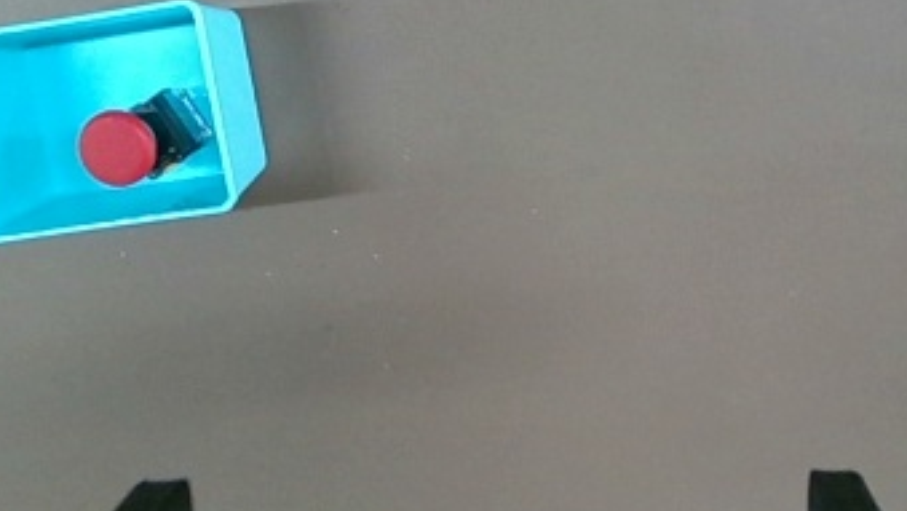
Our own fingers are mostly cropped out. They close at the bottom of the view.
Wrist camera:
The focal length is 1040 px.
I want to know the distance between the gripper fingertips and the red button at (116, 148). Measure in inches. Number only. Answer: 16.1
